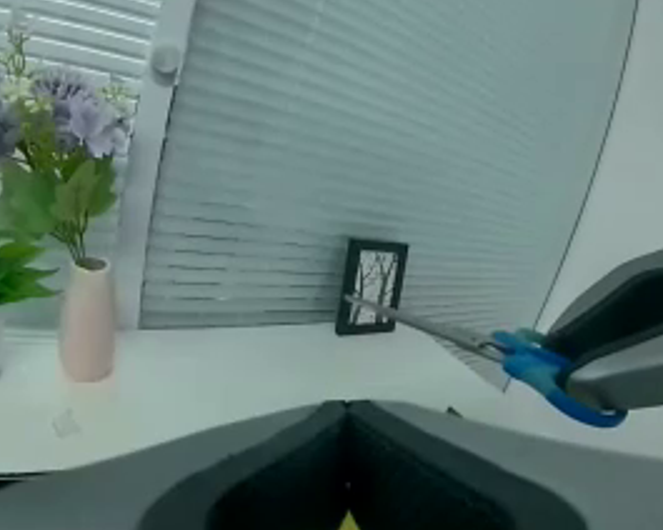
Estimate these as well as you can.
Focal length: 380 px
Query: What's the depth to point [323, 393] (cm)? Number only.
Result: 45.8
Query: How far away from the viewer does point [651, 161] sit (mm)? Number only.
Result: 815
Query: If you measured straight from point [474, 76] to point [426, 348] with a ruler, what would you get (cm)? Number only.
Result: 48.6
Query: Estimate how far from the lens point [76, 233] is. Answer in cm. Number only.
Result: 30.4
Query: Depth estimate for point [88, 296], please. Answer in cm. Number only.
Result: 32.2
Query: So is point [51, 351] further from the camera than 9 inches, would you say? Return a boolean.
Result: true
